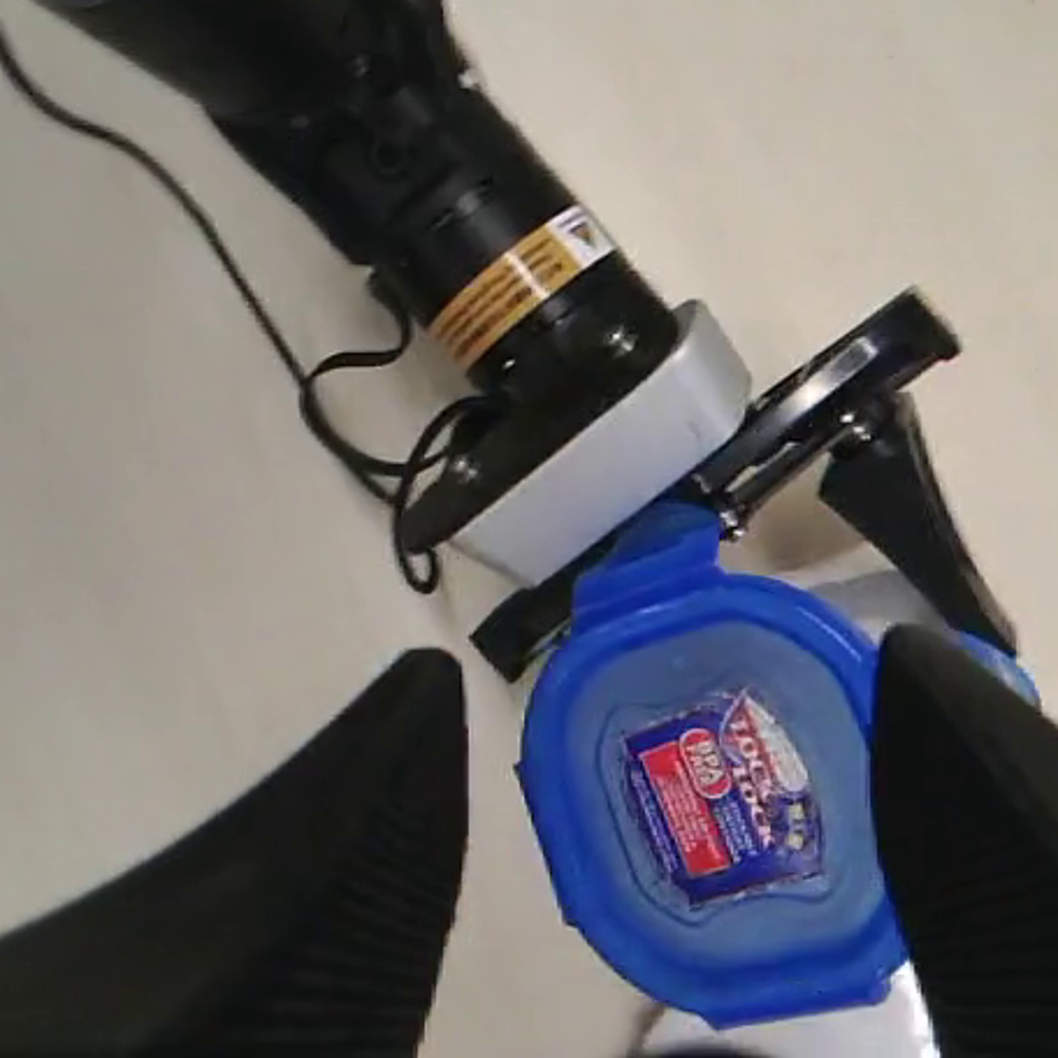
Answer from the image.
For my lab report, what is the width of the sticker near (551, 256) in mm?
Probably around 15 millimeters.
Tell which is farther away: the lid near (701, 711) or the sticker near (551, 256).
I'd go with the sticker.
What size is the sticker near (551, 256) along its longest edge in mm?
47 millimeters end to end.
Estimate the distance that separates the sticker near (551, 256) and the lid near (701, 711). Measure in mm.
They're about 122 millimeters apart.
